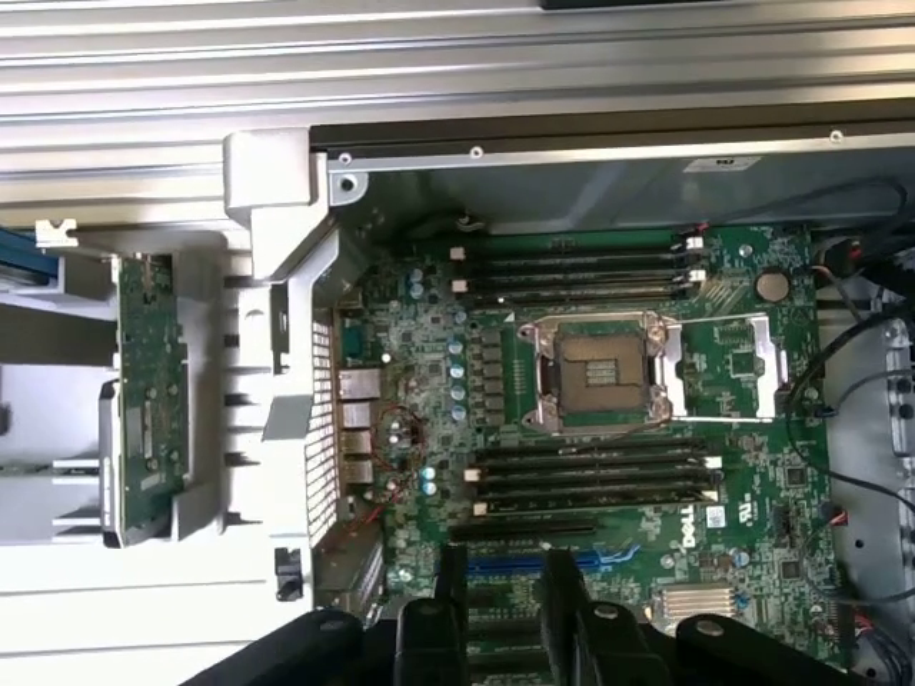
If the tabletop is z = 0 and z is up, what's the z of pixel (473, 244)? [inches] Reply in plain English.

It's 1.2 inches up.

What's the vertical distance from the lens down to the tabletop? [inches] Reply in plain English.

It's 14.9 inches up.

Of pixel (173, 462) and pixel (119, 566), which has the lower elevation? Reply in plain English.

It's pixel (119, 566).

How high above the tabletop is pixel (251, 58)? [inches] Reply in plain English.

Its height is 0.0 inches.

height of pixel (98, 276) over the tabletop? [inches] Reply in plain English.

It's 0.6 inches up.

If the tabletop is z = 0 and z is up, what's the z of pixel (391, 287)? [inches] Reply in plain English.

Its height is 0.8 inches.

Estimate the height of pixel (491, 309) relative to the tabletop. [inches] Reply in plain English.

Its height is 0.8 inches.

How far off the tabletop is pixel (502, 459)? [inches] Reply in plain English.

Its height is 0.9 inches.

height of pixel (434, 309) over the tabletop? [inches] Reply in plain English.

Its height is 0.8 inches.

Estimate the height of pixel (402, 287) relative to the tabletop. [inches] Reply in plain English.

Its height is 0.8 inches.

